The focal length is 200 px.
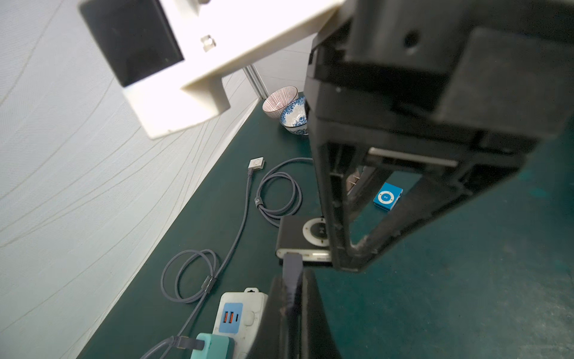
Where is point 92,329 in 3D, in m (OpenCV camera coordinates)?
(-0.412, 0.315, 0.432)

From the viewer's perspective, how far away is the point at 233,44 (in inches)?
2.44

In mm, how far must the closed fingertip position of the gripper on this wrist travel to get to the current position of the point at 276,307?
23

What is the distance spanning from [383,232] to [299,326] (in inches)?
2.13

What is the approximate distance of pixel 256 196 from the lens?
463 millimetres

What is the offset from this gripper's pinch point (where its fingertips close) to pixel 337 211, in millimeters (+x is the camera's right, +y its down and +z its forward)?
(22, -36, -13)

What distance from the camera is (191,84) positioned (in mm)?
70

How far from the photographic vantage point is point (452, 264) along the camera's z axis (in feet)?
0.792

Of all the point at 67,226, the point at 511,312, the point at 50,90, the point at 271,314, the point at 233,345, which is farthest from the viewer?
the point at 67,226

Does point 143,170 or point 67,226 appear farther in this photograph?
point 143,170

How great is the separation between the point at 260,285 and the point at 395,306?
195 millimetres

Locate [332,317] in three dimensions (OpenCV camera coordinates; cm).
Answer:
(6.4, 17.5, 26.0)

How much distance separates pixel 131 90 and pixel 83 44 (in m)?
0.526

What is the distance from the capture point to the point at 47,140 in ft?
1.216

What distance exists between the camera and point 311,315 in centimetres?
6.9

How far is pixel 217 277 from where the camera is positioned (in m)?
0.373

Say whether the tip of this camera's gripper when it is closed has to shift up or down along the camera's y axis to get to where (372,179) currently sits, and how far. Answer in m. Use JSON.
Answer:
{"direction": "up", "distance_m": 0.047}

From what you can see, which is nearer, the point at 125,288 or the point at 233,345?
the point at 233,345

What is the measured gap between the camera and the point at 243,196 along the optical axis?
0.483 m

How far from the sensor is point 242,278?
0.353 meters

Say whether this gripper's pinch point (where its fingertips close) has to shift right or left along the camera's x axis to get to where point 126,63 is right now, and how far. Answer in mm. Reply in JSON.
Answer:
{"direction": "left", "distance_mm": 51}

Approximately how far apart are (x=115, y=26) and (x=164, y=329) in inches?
17.85

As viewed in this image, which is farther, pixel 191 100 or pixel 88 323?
pixel 88 323

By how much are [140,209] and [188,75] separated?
1.807 feet

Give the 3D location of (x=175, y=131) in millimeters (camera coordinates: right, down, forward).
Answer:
(-40, -14, 75)

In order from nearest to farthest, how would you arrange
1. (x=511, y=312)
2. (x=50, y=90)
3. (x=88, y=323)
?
(x=511, y=312)
(x=50, y=90)
(x=88, y=323)

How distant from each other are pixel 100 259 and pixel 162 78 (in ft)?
1.833
